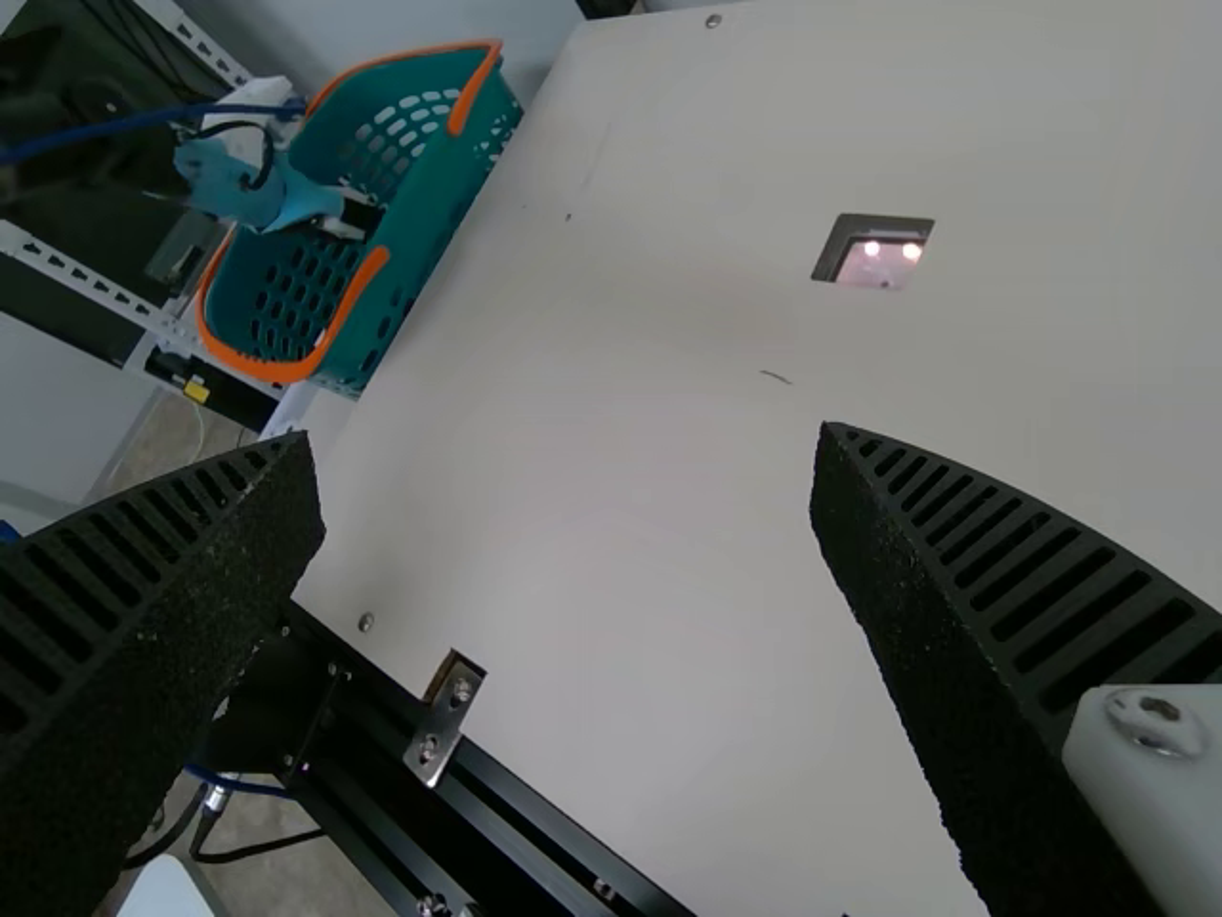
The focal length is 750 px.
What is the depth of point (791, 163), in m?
0.523
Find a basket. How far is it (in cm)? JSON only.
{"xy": [298, 304], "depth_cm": 83.9}
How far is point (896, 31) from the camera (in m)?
0.522
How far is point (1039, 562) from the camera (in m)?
0.079
